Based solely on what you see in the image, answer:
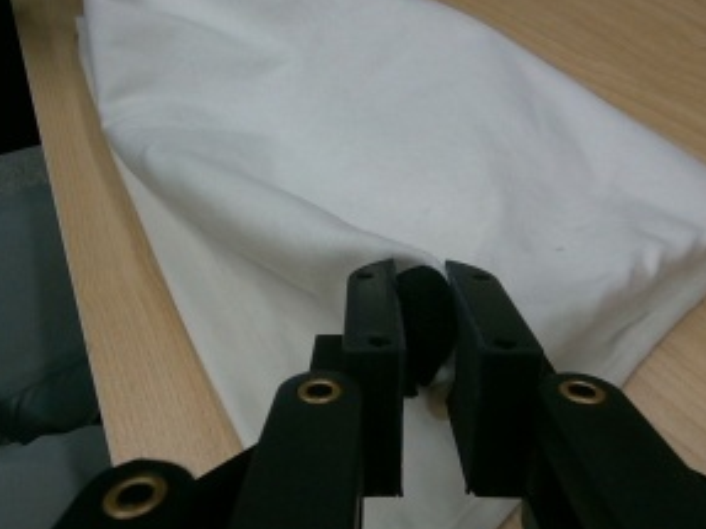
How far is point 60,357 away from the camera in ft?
1.073

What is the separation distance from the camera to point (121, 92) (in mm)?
236

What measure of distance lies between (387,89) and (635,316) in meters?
0.127

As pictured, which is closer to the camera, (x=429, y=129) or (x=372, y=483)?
(x=372, y=483)

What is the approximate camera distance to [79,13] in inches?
14.38

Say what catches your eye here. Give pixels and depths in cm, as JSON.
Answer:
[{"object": "cloth", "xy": [402, 124], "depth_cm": 20.4}]

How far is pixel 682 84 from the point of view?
0.240 meters

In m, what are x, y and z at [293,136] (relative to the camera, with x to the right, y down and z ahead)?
(-0.023, -0.050, 0.212)

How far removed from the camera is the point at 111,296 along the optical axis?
188 mm

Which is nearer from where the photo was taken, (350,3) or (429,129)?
(429,129)

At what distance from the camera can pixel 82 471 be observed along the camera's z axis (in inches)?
9.05

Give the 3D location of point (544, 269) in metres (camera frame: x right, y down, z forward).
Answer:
(0.056, 0.001, 0.155)

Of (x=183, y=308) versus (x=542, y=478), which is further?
(x=183, y=308)

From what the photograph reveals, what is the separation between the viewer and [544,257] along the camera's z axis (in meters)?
0.160

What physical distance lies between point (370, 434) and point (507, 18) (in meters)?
0.289

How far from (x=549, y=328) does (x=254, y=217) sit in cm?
9.0

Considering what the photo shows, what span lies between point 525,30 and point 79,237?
0.243 metres

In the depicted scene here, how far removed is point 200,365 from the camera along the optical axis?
0.165 metres
